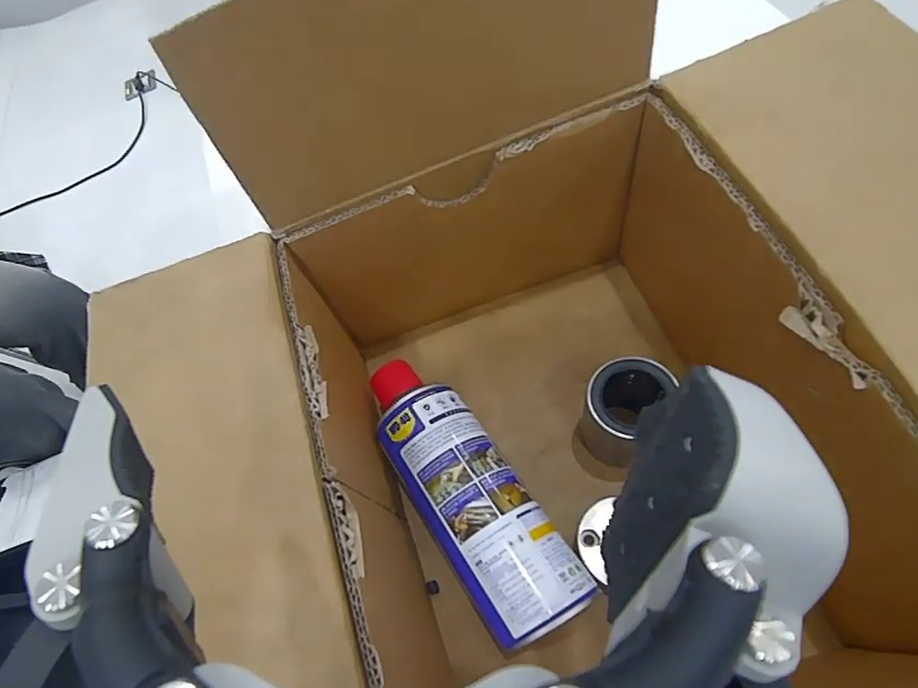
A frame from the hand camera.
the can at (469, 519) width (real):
6.4 cm.
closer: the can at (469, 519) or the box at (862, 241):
The box.
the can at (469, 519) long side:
19.7 cm.
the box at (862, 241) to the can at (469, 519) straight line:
23.1 cm.
